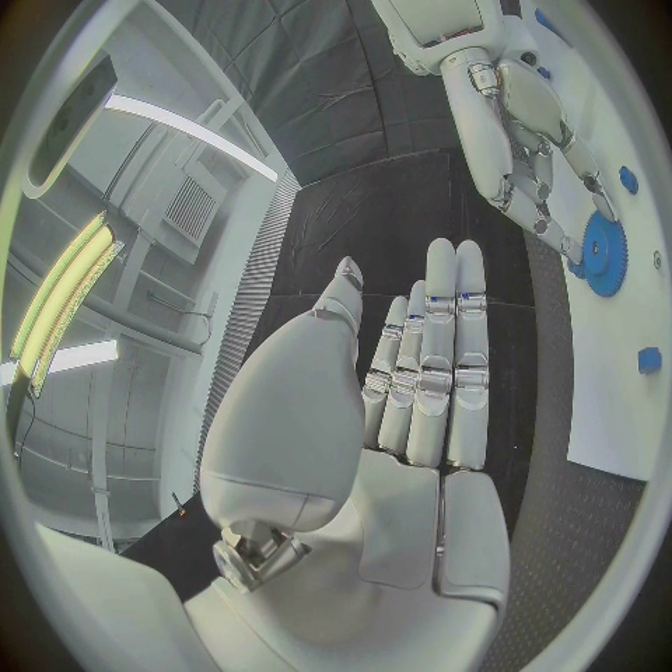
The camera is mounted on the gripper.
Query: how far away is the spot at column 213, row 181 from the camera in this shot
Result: 158.0 cm
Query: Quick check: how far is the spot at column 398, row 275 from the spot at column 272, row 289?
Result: 78.7 cm
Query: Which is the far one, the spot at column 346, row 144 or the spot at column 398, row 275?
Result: the spot at column 346, row 144
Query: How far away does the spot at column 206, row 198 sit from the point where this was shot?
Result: 156.2 cm
